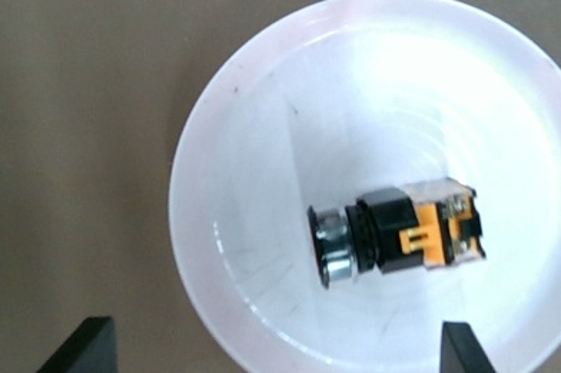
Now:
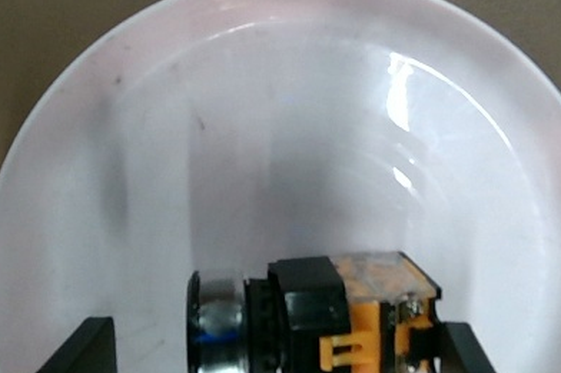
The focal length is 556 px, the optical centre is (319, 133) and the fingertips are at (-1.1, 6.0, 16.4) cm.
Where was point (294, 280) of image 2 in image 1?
[376, 201]
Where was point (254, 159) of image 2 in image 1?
[335, 128]
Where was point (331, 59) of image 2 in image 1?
[377, 51]
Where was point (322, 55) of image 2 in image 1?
[370, 49]
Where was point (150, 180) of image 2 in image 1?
[267, 154]
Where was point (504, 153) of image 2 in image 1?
[510, 95]
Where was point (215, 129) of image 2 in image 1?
[305, 112]
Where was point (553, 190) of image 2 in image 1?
[549, 117]
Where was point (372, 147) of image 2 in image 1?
[416, 107]
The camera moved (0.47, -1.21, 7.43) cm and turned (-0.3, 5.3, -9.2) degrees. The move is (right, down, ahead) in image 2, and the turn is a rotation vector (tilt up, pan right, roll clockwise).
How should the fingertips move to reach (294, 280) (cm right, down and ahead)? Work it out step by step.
Match in image 1: (376, 201)
Lens distortion: small
Corrected for the turn = (376, 201) rotated by (0.3, -5.3, 9.2) degrees = (313, 202)
Disparity in y = 202 − 280 = -78 px
Pixels from centre = 202 − 133 = 69 px
Depth = (focal length × move down − pixels from centre × move ahead) / disparity = (556 × (-1.21) − 69 × 7.43) / (-78) = (-672.76 − 512.67) / (-78) = -1185.43 / (-78) = 15.2 cm
Right of the camera = (x − centre x) × depth / focal length = (294 − 319) × 15.2 / 556 = -0.7 cm
Down from the camera = (y − centre y) × depth / focal length = (280 − 133) × 15.2 / 556 = 4.0 cm
Offset = (right, down, depth) − fingertips = (-0.7, 4.0, 15.2) − (-1.1, 6.0, 16.4) = (0.4, -2.0, -1.2) cm
Between the fingers? no
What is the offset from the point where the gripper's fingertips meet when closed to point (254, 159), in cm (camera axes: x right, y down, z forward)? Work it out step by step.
Match in image 1: (335, 128)
Lens distortion: small
Corrected for the turn = (335, 128) rotated by (0.3, -5.3, 9.2) degrees = (285, 124)
Disparity in y = 124 − 159 = -35 px
Pixels from centre = 124 − 133 = -9 px
Depth = (focal length × move down − pixels from centre × move ahead) / disparity = (556 × (-1.21) − (-9) × 7.43) / (-35) = (-672.76 − (-66.87)) / (-35) = -605.89 / (-35) = 17.3 cm
Right of the camera = (x − centre x) × depth / focal length = (254 − 319) × 17.3 / 556 = -2.0 cm
Down from the camera = (y − centre y) × depth / focal length = (159 − 133) × 17.3 / 556 = 0.8 cm
Offset = (right, down, depth) − fingertips = (-2.0, 0.8, 17.3) − (-1.1, 6.0, 16.4) = (-0.9, -5.2, 0.9) cm
Between the fingers? no
